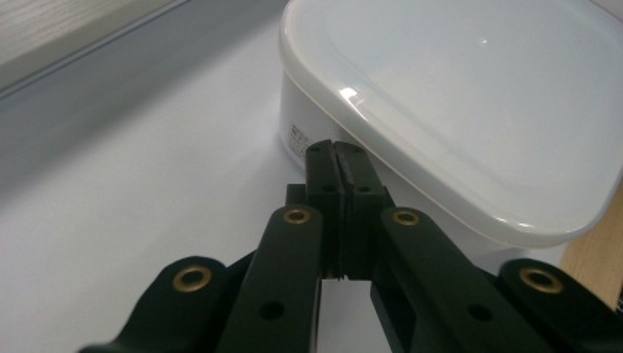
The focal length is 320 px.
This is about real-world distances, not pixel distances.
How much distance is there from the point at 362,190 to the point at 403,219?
1.3cm

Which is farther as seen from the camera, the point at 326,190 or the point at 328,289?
the point at 328,289

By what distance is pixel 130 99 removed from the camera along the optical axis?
5.99 inches

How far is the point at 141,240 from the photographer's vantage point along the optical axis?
4.96 inches

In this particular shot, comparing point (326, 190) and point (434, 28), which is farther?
point (434, 28)

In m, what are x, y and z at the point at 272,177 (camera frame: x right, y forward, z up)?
(-0.018, 0.148, 0.000)

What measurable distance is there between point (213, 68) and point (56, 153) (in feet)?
0.268

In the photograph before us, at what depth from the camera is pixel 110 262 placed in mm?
121

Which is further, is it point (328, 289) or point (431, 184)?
point (328, 289)

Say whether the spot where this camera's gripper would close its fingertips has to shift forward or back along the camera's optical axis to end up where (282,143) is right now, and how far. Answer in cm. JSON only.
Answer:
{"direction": "forward", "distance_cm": 4.3}

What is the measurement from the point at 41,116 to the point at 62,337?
0.309 ft

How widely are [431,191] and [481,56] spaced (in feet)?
0.174

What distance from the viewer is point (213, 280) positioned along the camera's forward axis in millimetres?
58

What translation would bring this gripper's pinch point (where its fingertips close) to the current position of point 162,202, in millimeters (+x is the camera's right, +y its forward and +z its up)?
(-73, 22, -9)

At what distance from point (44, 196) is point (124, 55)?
0.260 ft

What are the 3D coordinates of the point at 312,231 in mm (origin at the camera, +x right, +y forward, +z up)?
(0, 68, -12)

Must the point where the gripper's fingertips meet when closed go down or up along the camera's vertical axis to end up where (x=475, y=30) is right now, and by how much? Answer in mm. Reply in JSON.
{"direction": "up", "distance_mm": 54}

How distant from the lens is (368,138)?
0.094m

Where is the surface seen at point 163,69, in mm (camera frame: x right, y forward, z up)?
(-76, 163, 55)

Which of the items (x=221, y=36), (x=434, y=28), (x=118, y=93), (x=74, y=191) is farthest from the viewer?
(x=221, y=36)

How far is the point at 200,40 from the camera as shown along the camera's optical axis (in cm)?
17.6

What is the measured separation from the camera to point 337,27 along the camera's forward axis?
0.111 metres

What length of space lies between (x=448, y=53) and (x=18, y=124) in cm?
17.6

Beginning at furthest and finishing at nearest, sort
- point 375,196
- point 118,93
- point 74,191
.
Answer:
1. point 118,93
2. point 74,191
3. point 375,196

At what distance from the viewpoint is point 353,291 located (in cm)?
13.2

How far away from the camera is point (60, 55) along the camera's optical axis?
0.144m

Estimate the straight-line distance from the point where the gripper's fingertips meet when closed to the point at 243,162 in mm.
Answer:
56
